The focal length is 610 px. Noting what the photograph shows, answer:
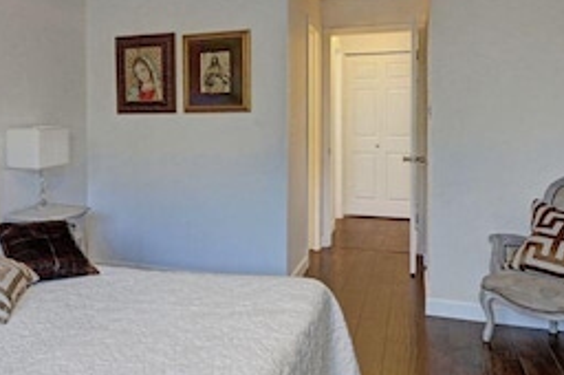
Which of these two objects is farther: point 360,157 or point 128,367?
point 360,157

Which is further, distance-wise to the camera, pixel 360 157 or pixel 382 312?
pixel 360 157

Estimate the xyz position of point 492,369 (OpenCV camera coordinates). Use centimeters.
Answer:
(105, 93, 366)

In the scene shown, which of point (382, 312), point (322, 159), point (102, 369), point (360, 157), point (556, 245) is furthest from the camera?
point (360, 157)

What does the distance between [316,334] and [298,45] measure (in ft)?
9.19

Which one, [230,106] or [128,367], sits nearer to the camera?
[128,367]

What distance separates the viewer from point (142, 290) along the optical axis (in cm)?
288

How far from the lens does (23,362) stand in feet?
6.62

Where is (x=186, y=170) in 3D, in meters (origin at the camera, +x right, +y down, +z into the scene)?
(-0.78, -0.14, 4.83)

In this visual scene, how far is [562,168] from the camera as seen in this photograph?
4270 mm

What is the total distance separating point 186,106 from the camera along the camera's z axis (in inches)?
189

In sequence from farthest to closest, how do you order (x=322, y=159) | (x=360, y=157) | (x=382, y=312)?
(x=360, y=157)
(x=322, y=159)
(x=382, y=312)

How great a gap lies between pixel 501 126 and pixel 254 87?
1648 millimetres

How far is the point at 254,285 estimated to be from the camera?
2.97 metres

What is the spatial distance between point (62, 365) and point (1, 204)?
2.13 metres

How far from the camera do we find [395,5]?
5.96 metres

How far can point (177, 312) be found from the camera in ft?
8.46

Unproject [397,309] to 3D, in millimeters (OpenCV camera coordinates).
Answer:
(740, 823, 4641)

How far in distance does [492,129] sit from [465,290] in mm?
1066

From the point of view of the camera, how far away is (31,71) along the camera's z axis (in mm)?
4097

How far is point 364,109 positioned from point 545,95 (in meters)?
4.29

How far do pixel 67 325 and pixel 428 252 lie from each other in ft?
9.11

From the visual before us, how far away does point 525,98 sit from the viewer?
4.25 meters
